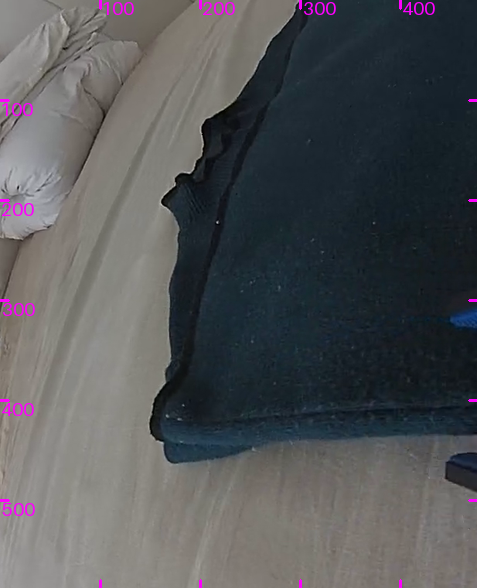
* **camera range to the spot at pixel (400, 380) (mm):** 145
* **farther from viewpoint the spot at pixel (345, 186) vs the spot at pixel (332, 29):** spot at pixel (332, 29)
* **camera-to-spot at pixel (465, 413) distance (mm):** 122
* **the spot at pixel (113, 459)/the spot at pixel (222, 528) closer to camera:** spot at pixel (222, 528)
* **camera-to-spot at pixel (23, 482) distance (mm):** 527
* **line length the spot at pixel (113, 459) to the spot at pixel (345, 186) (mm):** 245
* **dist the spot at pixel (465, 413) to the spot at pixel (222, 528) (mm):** 129
